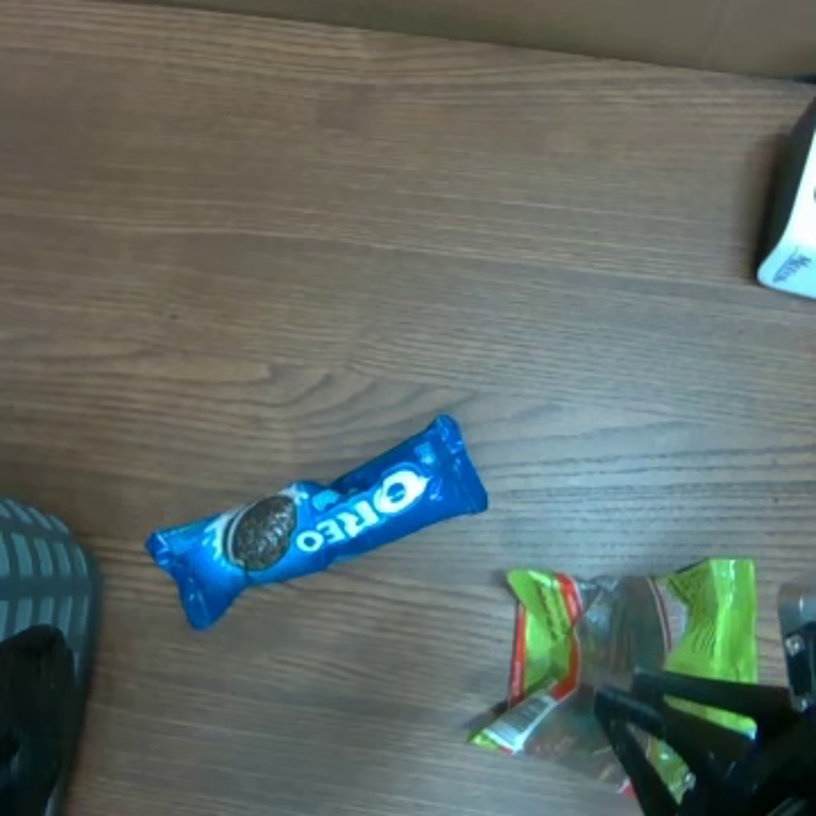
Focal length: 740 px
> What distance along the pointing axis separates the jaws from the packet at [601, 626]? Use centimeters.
24.7
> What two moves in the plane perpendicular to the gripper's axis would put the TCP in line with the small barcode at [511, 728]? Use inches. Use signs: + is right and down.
[1.2, 10.1]
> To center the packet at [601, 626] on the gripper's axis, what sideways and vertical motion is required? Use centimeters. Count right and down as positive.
[8.4, 21.9]
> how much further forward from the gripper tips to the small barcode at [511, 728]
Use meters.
0.209
